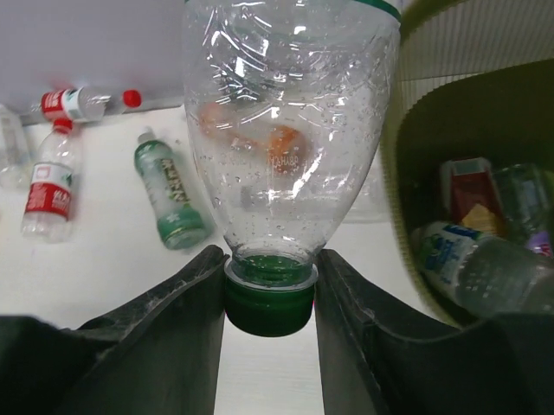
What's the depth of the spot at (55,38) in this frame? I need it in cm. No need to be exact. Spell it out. Fifty-eight centimetres
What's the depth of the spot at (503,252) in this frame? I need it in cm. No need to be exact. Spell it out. Twenty-eight centimetres
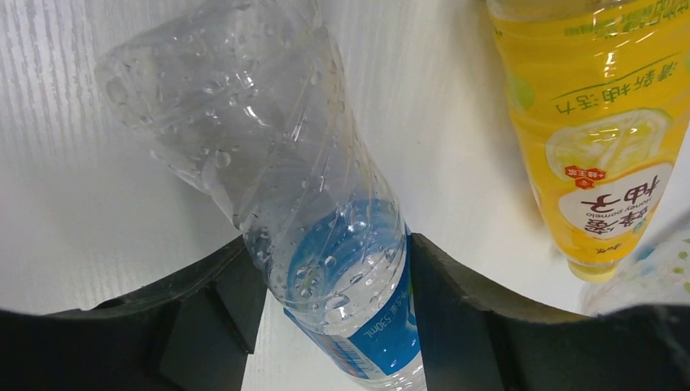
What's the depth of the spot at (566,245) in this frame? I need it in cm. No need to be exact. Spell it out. Twenty-one centimetres
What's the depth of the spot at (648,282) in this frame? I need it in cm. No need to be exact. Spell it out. Twenty-nine centimetres
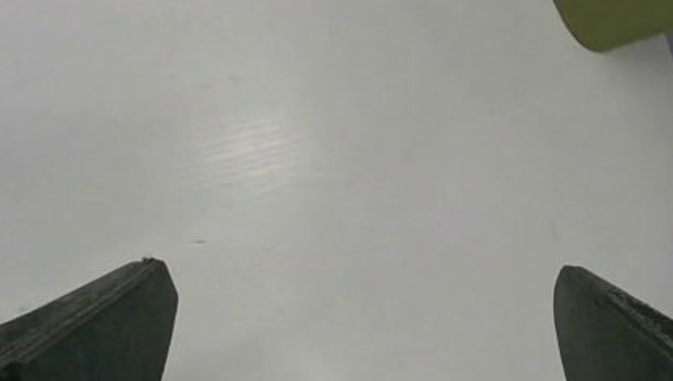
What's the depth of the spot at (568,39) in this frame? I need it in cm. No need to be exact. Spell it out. Sixty-two centimetres
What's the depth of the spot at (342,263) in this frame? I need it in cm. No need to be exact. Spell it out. Forty-two centimetres
